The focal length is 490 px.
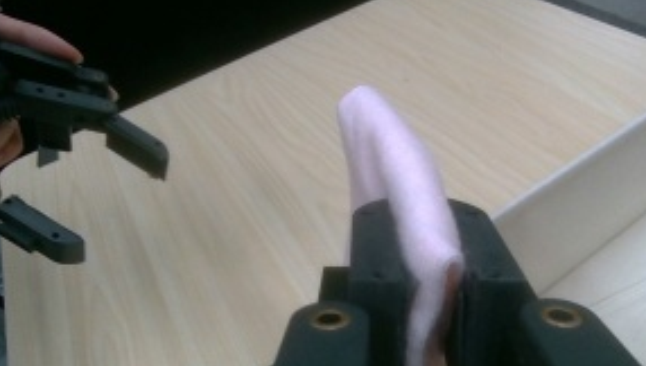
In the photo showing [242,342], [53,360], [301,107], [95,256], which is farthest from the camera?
[301,107]

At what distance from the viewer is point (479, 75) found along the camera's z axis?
0.467m

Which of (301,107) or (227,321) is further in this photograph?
(301,107)

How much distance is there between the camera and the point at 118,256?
15.84 inches

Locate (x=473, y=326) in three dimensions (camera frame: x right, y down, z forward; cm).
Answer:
(2.3, 2.2, 7.3)

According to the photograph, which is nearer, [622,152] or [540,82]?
[622,152]

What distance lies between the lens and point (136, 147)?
0.949 ft

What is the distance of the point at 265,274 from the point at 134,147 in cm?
12.4

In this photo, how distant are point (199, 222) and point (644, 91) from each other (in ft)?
1.281

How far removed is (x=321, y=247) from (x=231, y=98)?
245mm

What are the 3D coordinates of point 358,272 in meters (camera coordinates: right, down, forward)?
(0.006, 0.014, 0.076)

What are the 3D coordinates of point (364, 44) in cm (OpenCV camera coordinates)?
(4.8, -15.6, 55.8)

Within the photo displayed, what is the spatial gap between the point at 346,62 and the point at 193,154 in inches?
7.53

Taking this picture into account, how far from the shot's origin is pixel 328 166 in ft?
1.382

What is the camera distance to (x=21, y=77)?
28.1cm

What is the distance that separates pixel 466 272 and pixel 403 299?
0.037 feet

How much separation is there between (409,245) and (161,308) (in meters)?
0.307

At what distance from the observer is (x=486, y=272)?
7.4cm

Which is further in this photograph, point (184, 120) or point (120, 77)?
point (120, 77)

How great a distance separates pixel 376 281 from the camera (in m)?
0.073

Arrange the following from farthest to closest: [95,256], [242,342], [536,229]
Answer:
[95,256] > [242,342] > [536,229]

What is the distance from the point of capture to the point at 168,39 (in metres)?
0.763

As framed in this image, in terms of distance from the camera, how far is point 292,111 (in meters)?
0.493
